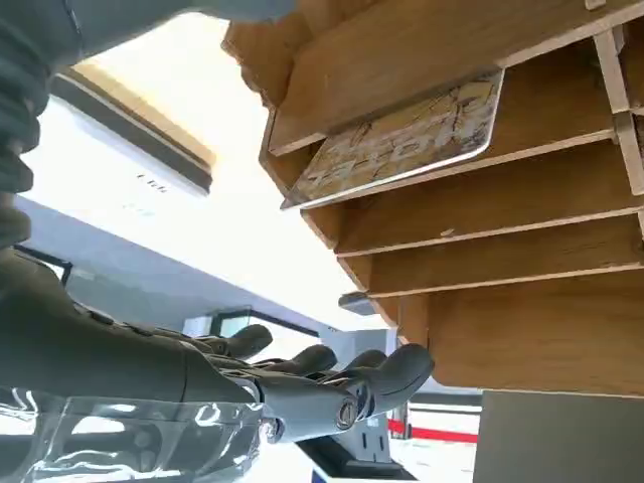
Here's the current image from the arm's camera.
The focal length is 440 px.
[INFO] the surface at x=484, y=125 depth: 86 mm.
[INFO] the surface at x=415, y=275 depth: 174 mm.
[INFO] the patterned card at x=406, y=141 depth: 101 mm.
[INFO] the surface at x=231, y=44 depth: 147 mm.
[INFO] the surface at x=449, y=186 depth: 156 mm.
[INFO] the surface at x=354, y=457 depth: 1409 mm.
